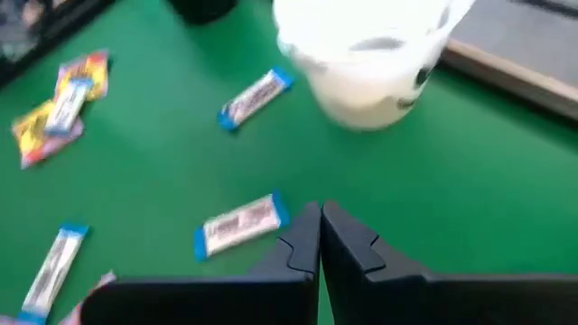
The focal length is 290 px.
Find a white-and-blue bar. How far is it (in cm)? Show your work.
Position in the image: (242, 224)
Endpoints: (194, 244), (284, 207)
Apparent size = √((284 - 194)² + (244 - 207)²) = 97 px
Physical size ≈ 9.2 cm
Depth = focal length × physical size / apparent size = 290 × 9.2 / 97 = 27.5 cm
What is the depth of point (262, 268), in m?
0.059
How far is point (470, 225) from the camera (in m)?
0.241
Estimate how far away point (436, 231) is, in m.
0.244
